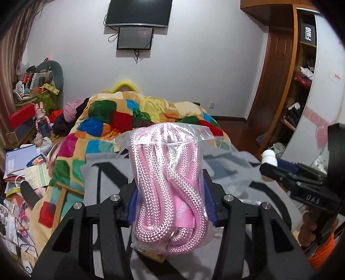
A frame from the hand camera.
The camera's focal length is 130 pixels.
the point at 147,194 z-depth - 0.088 m
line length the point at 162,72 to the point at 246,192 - 1.607 m
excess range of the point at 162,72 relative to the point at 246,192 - 1.239 m
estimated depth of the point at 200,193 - 0.094 m
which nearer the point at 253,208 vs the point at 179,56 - The point at 253,208
